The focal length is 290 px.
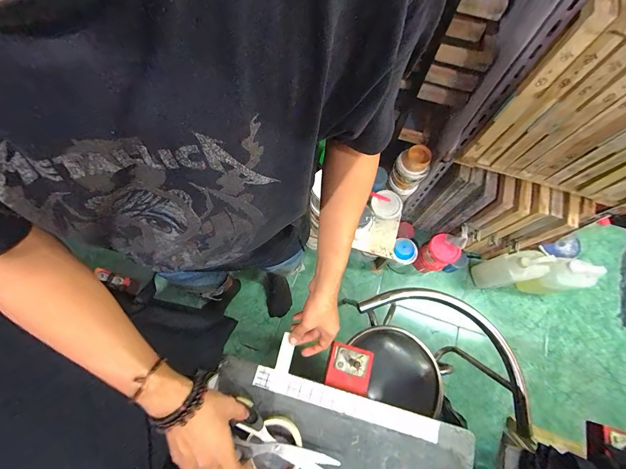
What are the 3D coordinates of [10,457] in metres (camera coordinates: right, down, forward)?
(-0.495, 0.365, 0.473)

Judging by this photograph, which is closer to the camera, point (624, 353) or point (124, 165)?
point (124, 165)

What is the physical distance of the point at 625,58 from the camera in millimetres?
541

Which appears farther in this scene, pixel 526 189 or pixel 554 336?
pixel 554 336

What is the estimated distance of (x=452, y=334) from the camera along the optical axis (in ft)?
4.65

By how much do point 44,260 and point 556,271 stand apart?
1.59 m

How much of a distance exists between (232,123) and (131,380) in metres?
0.32

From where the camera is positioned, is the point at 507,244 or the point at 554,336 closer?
the point at 507,244

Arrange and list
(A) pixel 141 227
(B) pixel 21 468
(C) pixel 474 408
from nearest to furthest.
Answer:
(A) pixel 141 227, (B) pixel 21 468, (C) pixel 474 408

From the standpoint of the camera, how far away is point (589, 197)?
938mm

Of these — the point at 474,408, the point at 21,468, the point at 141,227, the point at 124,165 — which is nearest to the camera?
the point at 124,165

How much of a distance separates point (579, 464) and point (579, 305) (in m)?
1.36

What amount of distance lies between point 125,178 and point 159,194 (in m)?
0.03

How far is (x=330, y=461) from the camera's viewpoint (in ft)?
1.53

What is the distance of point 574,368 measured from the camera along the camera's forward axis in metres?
1.35

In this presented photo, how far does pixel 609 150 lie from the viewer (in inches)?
30.08

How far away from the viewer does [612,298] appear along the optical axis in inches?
56.83

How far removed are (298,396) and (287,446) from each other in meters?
0.07

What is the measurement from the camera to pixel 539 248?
1.34 metres

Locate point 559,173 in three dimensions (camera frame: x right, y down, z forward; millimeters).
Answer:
(736, -183, 862)

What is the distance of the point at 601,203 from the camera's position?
0.95 metres

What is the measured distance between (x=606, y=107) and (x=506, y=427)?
1.29 metres

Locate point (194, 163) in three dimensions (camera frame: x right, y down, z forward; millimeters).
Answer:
(-88, -52, 214)
